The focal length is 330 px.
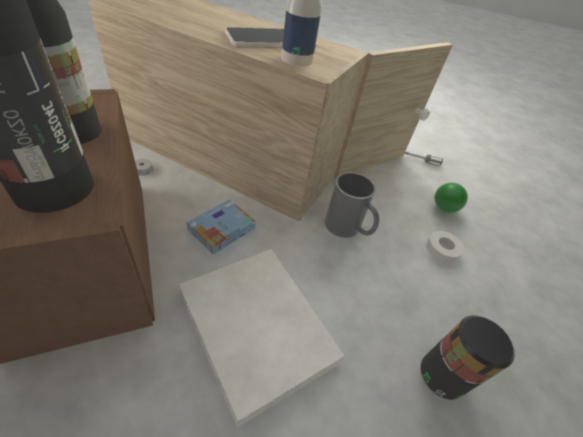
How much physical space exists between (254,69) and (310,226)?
0.984 feet

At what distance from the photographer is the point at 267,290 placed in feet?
1.676

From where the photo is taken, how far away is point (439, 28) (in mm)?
1851

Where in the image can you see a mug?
(350,207)

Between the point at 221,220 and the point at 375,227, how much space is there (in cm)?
27.9

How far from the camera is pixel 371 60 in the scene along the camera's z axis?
577mm

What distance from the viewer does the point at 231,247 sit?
0.595m

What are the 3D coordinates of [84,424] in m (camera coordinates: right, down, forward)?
(-0.241, 0.240, 0.386)

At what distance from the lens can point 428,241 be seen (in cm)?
65.1

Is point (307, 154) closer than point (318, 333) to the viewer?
No

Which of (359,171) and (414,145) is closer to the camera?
(359,171)

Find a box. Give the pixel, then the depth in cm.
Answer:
[221,226], 59.8 cm

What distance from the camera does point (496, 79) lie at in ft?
4.547

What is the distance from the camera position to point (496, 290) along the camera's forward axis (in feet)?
1.982

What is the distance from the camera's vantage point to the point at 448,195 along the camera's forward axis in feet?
2.288

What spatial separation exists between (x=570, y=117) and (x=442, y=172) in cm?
76.4

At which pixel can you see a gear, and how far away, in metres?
[143,167], 0.690 metres

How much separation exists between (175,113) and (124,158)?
231 mm

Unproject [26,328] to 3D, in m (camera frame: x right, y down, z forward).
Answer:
(-0.309, 0.128, 0.388)

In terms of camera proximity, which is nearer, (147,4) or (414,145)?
(147,4)
